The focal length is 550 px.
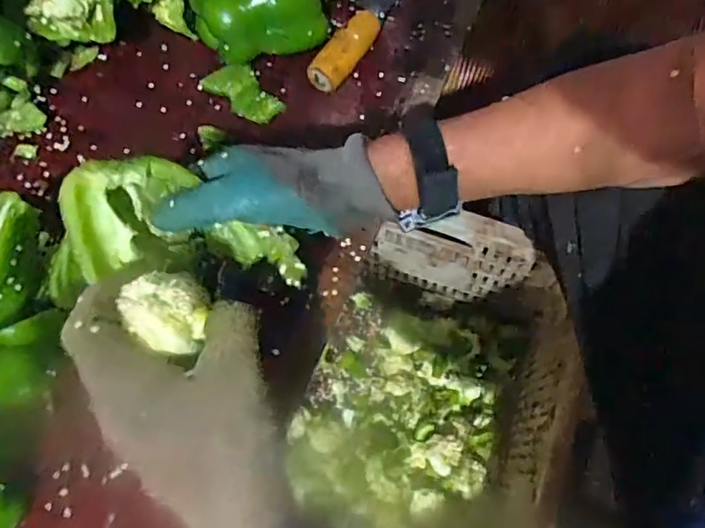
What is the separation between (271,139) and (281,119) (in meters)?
0.022

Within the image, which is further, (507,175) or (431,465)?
(431,465)

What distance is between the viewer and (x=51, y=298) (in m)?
0.422

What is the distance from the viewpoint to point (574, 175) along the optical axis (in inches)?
12.65

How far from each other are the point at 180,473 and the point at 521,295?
1.469 ft

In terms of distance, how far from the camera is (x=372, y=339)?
745 millimetres

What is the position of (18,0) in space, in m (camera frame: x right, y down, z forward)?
(-0.271, -0.216, 0.472)

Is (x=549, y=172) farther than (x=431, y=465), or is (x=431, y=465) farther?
(x=431, y=465)

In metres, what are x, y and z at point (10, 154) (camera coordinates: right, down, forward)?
(-0.283, -0.092, 0.488)

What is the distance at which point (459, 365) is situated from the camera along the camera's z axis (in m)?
0.713

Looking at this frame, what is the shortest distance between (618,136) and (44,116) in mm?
460

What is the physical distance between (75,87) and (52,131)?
0.045 m

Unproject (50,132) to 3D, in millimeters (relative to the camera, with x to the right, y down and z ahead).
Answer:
(-255, -113, 494)

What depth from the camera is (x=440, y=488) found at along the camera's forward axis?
62.8 centimetres

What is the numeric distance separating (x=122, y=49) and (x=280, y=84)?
145 mm

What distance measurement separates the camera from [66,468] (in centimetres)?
40.2

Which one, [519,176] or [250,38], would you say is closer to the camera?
[519,176]

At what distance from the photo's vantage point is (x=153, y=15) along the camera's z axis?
20.32 inches

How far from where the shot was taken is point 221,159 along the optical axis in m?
0.349

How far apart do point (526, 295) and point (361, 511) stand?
30.8 centimetres

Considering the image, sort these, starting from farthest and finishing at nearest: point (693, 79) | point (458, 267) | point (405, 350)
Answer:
point (405, 350)
point (458, 267)
point (693, 79)

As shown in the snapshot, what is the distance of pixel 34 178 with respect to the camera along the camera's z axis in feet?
1.572

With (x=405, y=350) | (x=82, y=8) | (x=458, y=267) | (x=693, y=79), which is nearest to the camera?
(x=693, y=79)
